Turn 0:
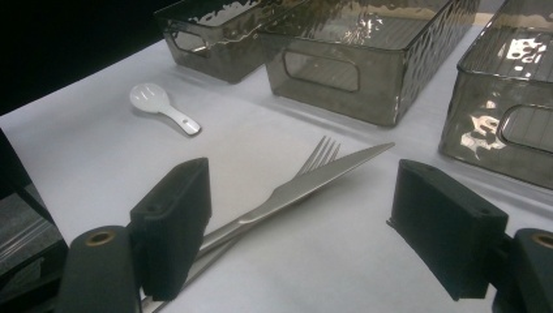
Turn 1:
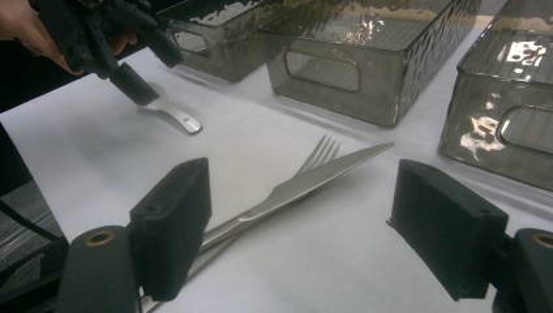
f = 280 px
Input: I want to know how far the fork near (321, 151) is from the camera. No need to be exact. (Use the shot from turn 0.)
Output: 10 in.
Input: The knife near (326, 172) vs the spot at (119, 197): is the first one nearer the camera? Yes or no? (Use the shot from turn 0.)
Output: Yes.
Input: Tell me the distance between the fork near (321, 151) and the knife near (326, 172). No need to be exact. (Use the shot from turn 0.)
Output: 2 in.
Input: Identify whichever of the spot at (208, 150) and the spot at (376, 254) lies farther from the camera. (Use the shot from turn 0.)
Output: The spot at (208, 150).
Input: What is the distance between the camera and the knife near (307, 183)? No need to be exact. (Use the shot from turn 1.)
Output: 8 in.
